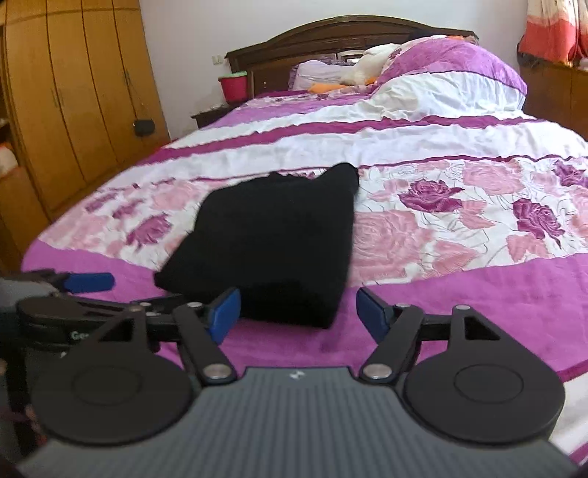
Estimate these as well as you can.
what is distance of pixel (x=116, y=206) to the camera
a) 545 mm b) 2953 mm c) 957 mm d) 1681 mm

a

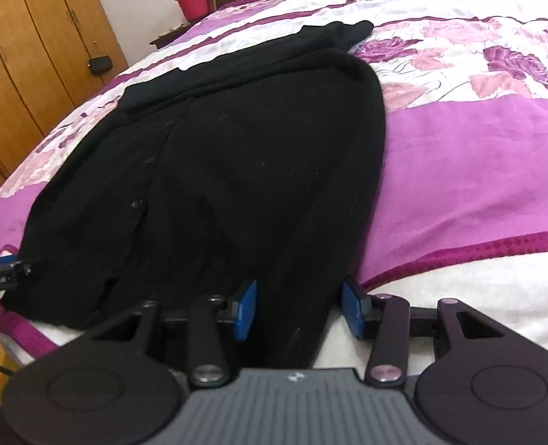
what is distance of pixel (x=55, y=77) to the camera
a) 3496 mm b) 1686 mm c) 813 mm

b

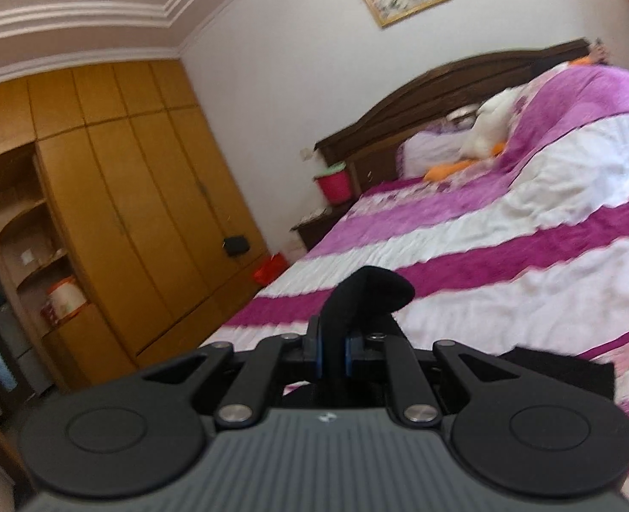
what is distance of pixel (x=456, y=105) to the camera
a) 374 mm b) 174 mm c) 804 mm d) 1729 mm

d

